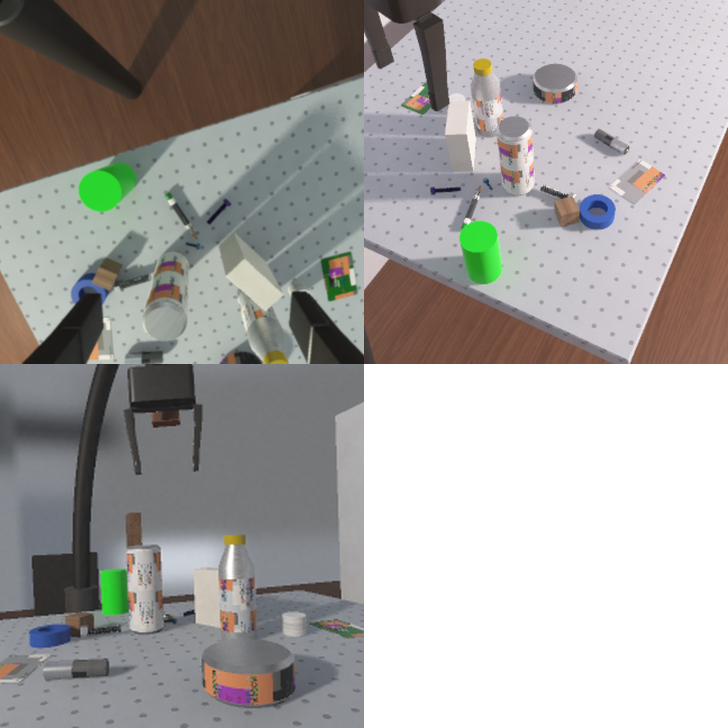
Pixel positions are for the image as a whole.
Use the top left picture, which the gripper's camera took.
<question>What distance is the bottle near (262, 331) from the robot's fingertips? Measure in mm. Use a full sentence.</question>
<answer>The gap between the jaw tips and the bottle near (262, 331) is about 249 mm.</answer>
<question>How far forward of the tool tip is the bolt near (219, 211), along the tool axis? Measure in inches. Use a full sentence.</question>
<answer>The forward offset of the bolt near (219, 211) from the gripper's fingertips along the tool axis is 10.3 in.</answer>
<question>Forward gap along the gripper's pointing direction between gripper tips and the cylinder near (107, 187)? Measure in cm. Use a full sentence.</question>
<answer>Projected onto the approach axis, the distance from the fingertips to the cylinder near (107, 187) comes to 18.3 cm.</answer>
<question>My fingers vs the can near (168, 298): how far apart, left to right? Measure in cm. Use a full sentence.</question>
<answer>The left/right gap between the gripper fingers and the can near (168, 298) measures 3.5 cm to the left.</answer>
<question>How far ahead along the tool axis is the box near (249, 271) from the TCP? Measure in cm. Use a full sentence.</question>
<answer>The forward distance from the fingertips along the gripper's axis to the box near (249, 271) is 18.2 cm.</answer>
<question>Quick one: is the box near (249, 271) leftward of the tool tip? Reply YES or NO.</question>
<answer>NO</answer>
